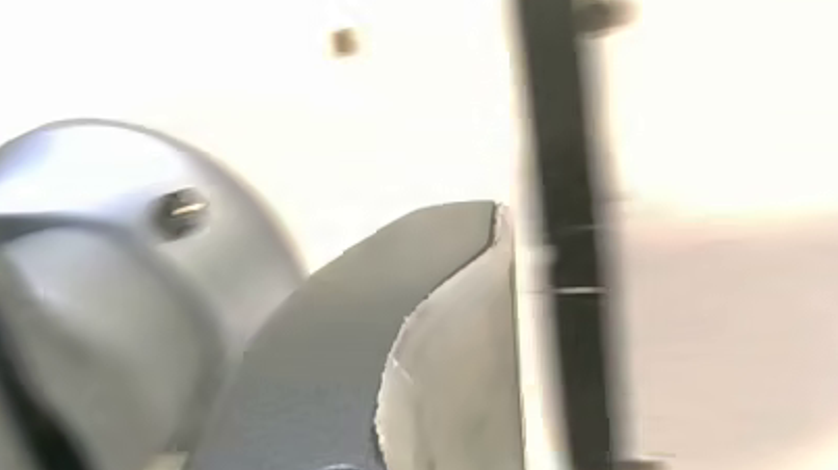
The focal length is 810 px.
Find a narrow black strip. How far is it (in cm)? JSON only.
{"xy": [554, 57], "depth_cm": 19.3}
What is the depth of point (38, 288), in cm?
18.0
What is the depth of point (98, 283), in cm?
19.0
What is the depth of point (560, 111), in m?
0.20
